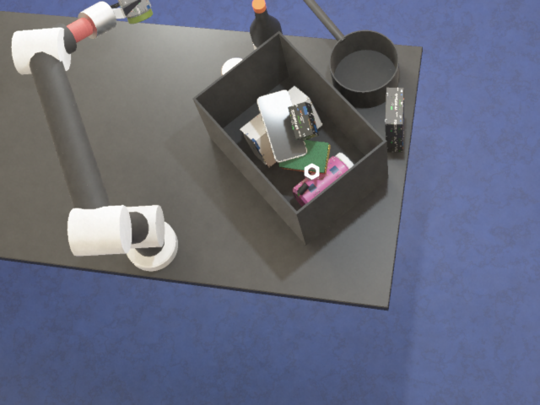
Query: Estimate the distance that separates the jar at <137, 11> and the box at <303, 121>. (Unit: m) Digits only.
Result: 0.48
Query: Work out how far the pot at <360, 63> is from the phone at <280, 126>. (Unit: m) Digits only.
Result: 0.34
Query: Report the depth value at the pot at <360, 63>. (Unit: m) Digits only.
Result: 2.55
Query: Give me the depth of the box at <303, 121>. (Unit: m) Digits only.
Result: 2.28
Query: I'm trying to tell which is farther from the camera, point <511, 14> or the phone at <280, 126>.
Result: point <511, 14>
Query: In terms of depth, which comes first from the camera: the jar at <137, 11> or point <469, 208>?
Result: jar at <137, 11>
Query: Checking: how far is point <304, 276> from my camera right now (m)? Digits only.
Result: 2.38
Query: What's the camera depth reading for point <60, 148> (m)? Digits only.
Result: 2.08
